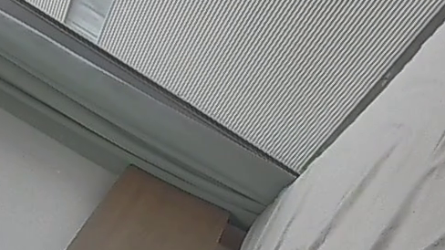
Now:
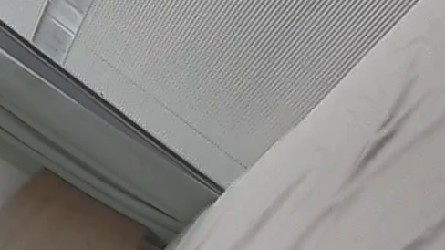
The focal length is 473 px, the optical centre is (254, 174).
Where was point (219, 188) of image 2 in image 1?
[292, 169]
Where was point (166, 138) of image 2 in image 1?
[243, 128]
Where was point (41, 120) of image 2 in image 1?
[130, 122]
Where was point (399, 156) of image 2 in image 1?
out of view
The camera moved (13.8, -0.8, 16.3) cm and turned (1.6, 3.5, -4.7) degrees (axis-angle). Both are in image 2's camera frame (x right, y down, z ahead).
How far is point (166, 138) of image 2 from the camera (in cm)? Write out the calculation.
Same point in image 1: (243, 128)
Lens distortion: small
Without the rotation = (243, 128) rotated by (-1.6, -3.5, 4.7) degrees = (217, 139)
Parallax in x = 217 - 166 = 51 px
Pixels from centre = 217 - 254 = -37 px
Depth = (focal length * move right - pixels from centre * move ahead) / parallax = (473 * 13.8 - (-37) * 16.3) / 51 = (6527.4 - (-603.1)) / 51 = 7130.5 / 51 = 139.8 cm
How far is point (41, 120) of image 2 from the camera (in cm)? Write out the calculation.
Same point in image 1: (130, 122)
Lens distortion: too large to triangulate
Depth ~ 126.7 cm
